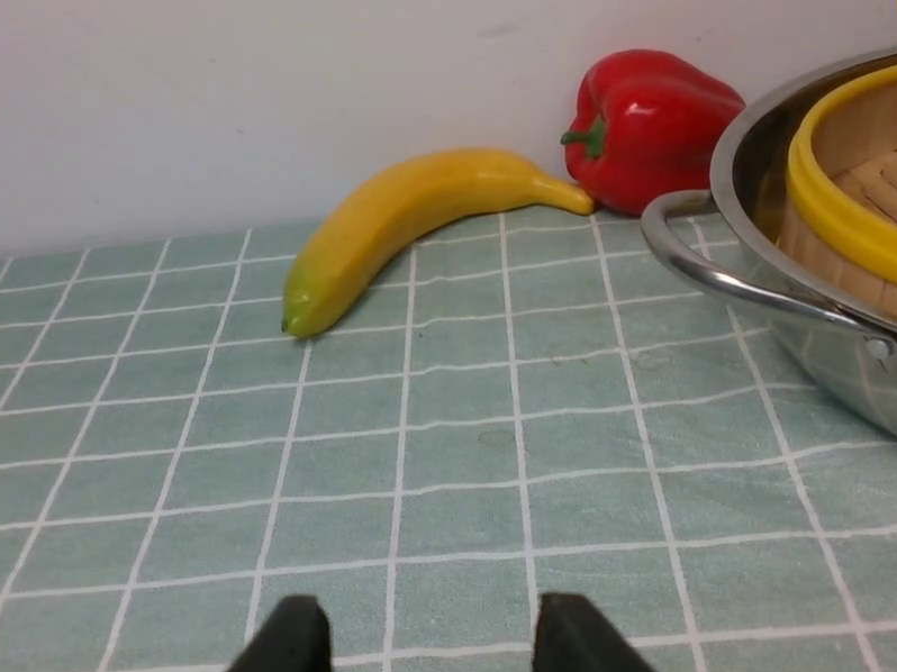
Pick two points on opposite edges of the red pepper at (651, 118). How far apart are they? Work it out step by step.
Physical span: about 7.5 cm
Opposite edges: (611, 207), (678, 59)
Span in the image = sqrt((678 - 611)^2 + (207 - 59)^2) = 162 px
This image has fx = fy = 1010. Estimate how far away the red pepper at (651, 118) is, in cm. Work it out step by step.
Depth = focal length * physical span / span in the image = 1010 * 7.5 / 162 = 46.8 cm
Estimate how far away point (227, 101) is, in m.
0.54
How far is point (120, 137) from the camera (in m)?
0.55
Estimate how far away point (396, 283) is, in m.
0.50
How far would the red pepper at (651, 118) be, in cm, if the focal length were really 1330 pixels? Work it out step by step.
Depth = focal length * physical span / span in the image = 1330 * 7.5 / 162 = 61.6 cm
